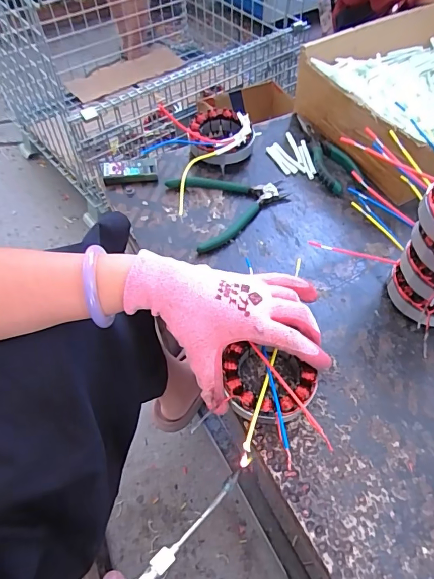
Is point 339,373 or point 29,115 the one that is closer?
point 339,373

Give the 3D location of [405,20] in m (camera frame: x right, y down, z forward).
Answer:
(0.275, -0.389, 0.593)

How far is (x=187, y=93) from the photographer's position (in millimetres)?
1111

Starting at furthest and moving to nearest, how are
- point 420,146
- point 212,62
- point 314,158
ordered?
point 212,62 → point 314,158 → point 420,146

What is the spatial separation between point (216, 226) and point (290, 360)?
192 millimetres

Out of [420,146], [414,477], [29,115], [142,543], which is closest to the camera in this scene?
[414,477]

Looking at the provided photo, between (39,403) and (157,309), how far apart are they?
15.0 centimetres

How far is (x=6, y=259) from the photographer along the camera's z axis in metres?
0.346

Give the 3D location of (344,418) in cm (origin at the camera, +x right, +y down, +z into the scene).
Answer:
(11.7, 11.8, 35.2)

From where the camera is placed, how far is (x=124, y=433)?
20.34 inches

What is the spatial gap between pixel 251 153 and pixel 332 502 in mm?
436

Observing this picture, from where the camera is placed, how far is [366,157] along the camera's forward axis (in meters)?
0.516

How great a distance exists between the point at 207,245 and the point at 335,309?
162mm

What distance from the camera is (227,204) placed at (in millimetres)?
509

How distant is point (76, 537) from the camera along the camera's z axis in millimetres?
420

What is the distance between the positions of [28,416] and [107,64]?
156.0 cm

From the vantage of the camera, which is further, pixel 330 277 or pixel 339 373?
pixel 330 277

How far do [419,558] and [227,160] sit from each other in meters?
0.471

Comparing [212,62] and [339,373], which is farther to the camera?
[212,62]

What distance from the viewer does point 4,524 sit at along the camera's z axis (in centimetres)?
37.1

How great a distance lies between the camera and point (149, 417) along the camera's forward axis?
90.7 cm

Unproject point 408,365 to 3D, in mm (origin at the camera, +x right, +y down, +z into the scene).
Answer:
(190, 75, 379)

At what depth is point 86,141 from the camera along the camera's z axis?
1.012 meters
